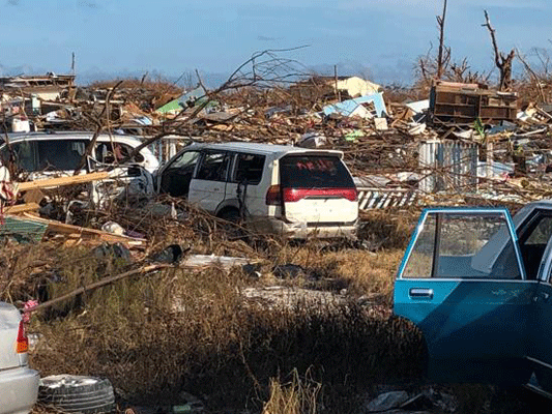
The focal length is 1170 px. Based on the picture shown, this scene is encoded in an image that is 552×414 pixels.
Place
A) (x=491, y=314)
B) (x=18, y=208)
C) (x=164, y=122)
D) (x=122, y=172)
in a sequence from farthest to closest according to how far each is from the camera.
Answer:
1. (x=164, y=122)
2. (x=122, y=172)
3. (x=18, y=208)
4. (x=491, y=314)

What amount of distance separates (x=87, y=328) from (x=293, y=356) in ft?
7.06

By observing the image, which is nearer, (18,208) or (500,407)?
(500,407)

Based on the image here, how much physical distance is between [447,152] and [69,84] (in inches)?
618

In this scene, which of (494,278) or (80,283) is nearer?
(494,278)

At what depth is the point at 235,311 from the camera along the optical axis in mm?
9917

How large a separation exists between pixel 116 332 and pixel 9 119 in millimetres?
14046

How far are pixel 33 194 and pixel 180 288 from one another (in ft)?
16.0

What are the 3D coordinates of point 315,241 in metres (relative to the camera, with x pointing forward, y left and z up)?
(16.01, -0.54, -0.48)

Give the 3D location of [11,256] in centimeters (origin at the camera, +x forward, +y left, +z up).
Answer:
(1198, 274, -51)

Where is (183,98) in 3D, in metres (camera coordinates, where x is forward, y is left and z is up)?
(33.19, 2.63, 3.09)

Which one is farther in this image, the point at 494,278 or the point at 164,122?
the point at 164,122

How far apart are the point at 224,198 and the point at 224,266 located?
3.03 metres

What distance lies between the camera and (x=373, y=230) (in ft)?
58.7

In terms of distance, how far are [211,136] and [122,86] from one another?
22.8 meters

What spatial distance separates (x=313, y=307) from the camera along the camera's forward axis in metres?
9.86

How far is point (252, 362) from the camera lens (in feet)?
29.7

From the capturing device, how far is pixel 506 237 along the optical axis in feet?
26.1

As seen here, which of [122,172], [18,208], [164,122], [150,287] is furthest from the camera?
[164,122]

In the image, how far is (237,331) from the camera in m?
9.43

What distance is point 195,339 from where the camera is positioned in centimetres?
941

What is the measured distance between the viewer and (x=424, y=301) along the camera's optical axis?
768 cm

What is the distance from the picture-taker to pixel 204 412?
8.25m
